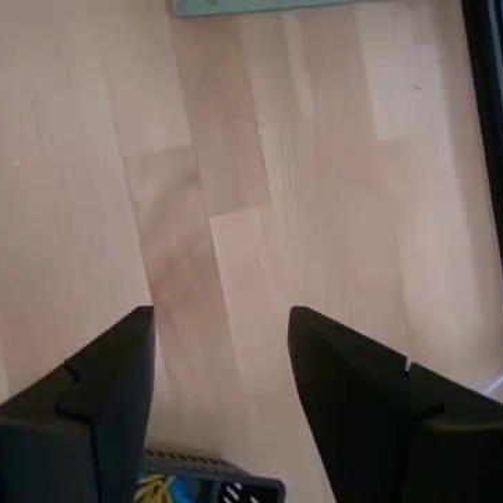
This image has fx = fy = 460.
Moving forward 20 cm along where it's aimed, does the hand stay short of the black basket at (217,477)? True or false? False.
Should the arm shift up or down, in the image from its camera, to be aimed at the black basket at (217,477)? I'd say down.
